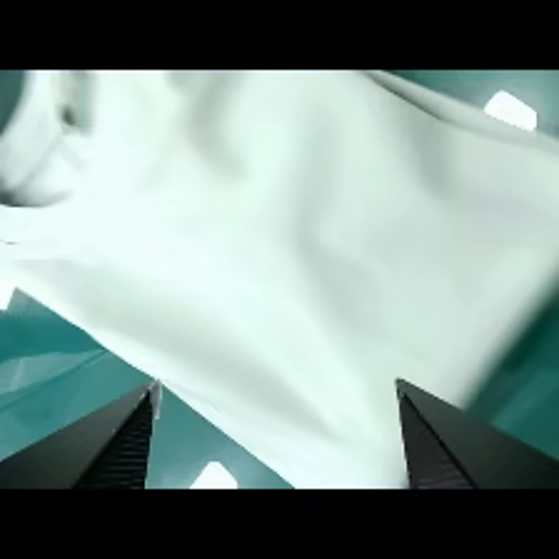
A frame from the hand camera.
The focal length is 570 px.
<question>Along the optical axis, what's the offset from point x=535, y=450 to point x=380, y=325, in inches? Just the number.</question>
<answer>5.8</answer>
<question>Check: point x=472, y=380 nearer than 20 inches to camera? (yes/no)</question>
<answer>yes</answer>
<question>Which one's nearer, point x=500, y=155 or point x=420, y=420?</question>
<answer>point x=420, y=420</answer>
